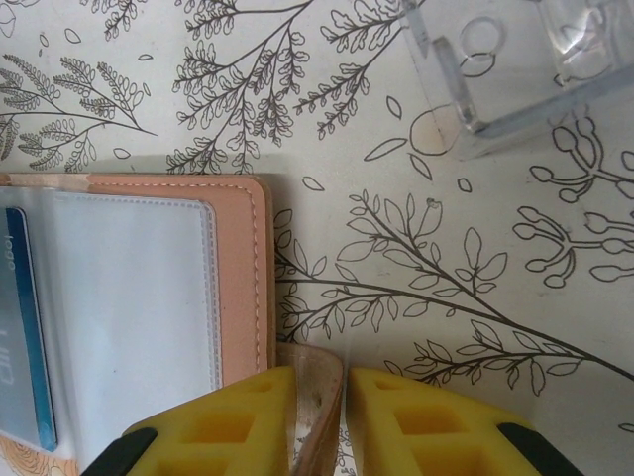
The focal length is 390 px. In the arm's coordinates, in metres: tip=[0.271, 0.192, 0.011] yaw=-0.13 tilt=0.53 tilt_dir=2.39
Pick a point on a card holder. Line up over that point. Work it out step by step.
Card holder: pixel (243, 278)
Where the gripper would land: (324, 385)
Offset right in the image ≈ -0.017 m
Offset up in the image ≈ 0.027 m
Image right, in the arm's axes = (cos(yaw), sin(yaw)) = (cos(-0.13), sin(-0.13)) = (0.992, -0.130)
Image up, in the arm's axes = (-sin(yaw), cos(yaw)) = (0.130, 0.992)
Move = offset right * image right + offset up * image up = -0.017 * (0.992, -0.130) + 0.027 * (0.130, 0.992) = (-0.013, 0.029) m
Target = tip + move = (0.271, 0.192) + (-0.013, 0.029) = (0.258, 0.221) m
Length of the move = sqrt((-0.013)^2 + 0.029^2) = 0.032 m
Lined up before the move (within 0.02 m)? 0.032 >= 0.02, so no
